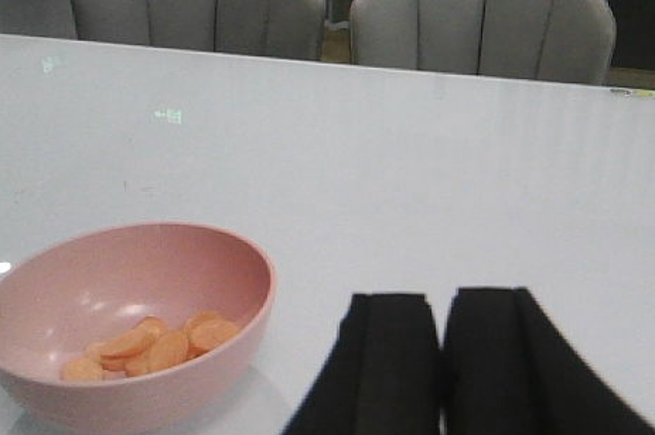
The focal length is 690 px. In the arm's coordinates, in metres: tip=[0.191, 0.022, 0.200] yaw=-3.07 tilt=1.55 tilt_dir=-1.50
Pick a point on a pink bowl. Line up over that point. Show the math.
Pink bowl: at (84, 290)
Going straight down, the gripper lands at: (442, 344)
Error right in the image ~ -0.184 m
Error up in the image ~ 0.223 m
Image right, in the arm's axes = (cos(yaw), sin(yaw)) = (cos(-3.07), sin(-3.07)) = (-0.997, -0.072)
Image up, in the arm's axes = (-sin(yaw), cos(yaw)) = (0.072, -0.997)
Move = error right * image right + error up * image up = -0.184 * (-0.997, -0.072) + 0.223 * (0.072, -0.997) = (0.200, -0.209) m
New position = tip + move = (0.191, 0.022) + (0.200, -0.209) = (0.391, -0.187) m
Length of the move = sqrt(0.200**2 + (-0.209)**2) = 0.289 m
Lined up to begin with (within 0.02 m)? 0.289 >= 0.02, so no
